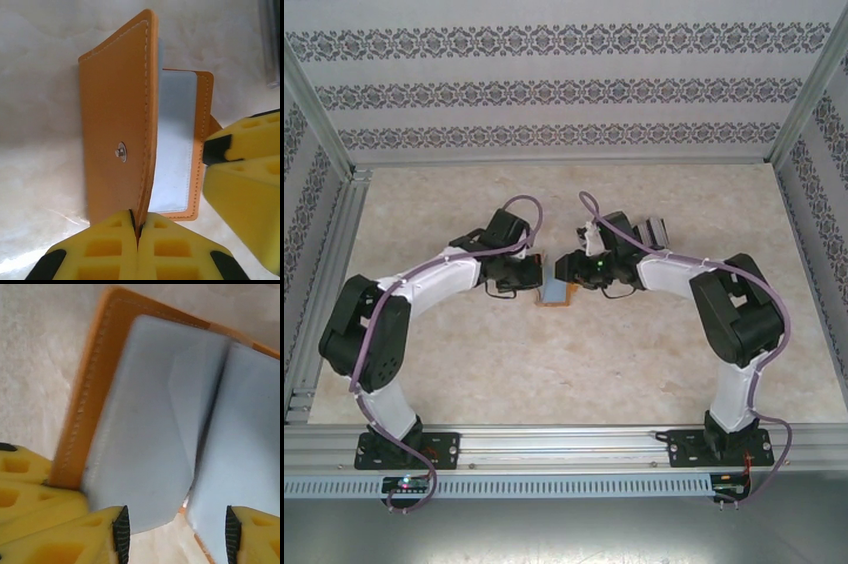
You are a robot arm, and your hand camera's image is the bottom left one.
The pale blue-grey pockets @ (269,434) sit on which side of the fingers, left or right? Right
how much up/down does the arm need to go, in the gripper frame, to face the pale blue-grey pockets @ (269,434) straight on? 0.020 metres up
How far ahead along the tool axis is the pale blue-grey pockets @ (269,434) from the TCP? ~0.019 metres
